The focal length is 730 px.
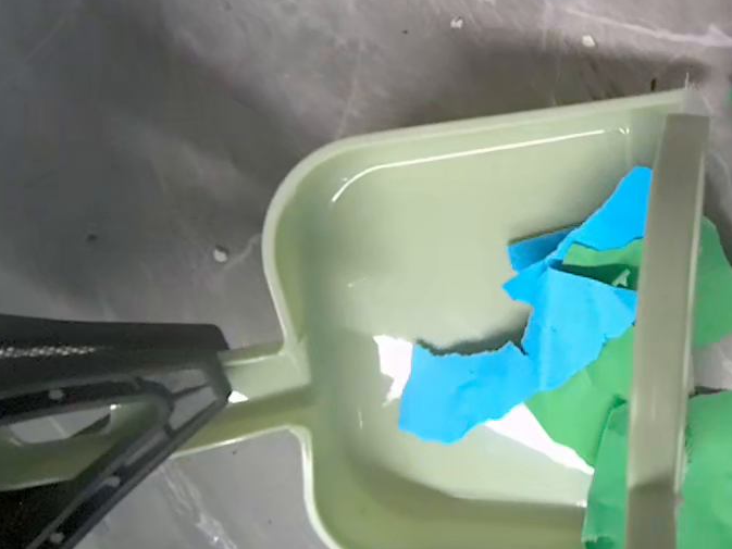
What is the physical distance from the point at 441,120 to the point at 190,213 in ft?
0.32

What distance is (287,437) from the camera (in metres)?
0.28

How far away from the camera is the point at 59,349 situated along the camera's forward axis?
0.678 ft

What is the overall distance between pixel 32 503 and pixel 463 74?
0.15 meters

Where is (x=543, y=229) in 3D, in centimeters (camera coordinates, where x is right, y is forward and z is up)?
(5.1, 20.7, 1.2)

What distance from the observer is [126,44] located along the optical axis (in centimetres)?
27.7

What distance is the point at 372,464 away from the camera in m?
0.24

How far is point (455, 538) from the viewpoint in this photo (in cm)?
23.0

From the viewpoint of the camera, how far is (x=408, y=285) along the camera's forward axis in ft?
0.74

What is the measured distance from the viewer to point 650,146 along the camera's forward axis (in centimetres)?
18.7

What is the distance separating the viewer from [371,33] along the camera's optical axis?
0.23 metres

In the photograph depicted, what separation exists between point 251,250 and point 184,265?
0.03 metres

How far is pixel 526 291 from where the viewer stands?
207 millimetres

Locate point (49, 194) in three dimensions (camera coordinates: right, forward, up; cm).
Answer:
(-10.2, 31.0, 2.7)

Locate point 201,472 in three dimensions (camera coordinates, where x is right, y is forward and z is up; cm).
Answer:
(-5.3, 30.8, -6.7)

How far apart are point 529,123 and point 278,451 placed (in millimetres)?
152
